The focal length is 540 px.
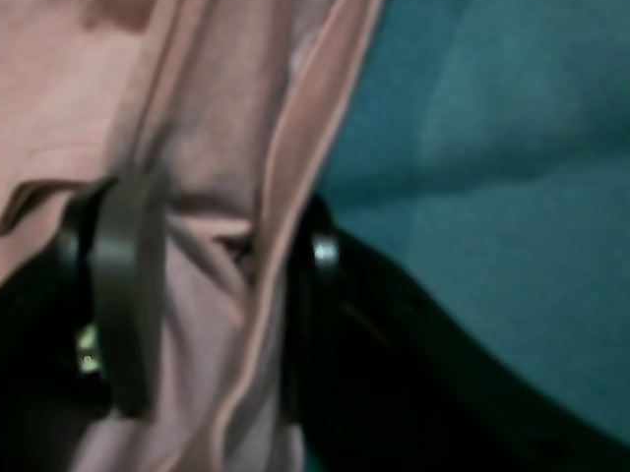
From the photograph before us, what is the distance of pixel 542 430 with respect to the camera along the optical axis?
0.061 metres

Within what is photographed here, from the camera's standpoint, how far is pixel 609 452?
5.9cm

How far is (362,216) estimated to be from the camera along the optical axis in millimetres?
117

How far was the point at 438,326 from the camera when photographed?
0.251ft

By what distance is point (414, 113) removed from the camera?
120mm

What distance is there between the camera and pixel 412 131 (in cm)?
11.9

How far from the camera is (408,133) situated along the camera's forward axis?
119 mm

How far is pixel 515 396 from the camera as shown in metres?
0.066

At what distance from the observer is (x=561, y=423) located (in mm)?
62
